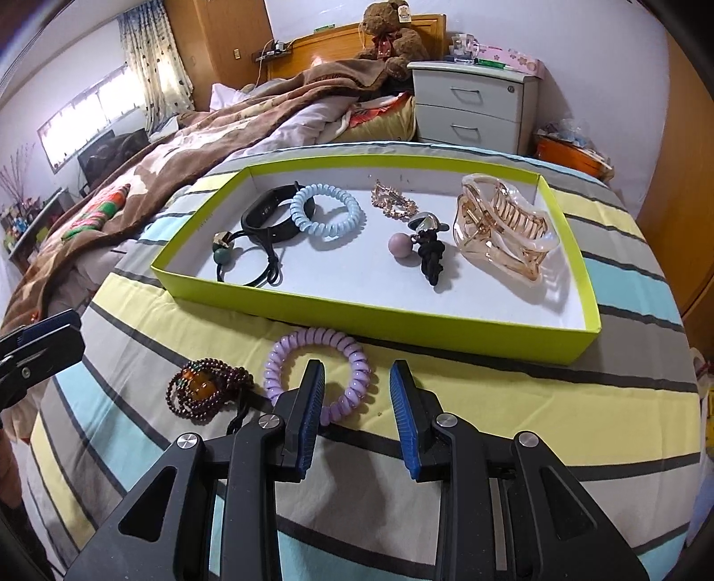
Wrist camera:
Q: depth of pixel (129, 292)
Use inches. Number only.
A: 8.0
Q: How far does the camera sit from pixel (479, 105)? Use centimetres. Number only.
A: 64.8
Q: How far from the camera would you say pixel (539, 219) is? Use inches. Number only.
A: 5.0
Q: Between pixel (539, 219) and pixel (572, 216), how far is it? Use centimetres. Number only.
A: 10.9
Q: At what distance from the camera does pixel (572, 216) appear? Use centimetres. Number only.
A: 18.1
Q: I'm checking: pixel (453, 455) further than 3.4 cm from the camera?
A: yes
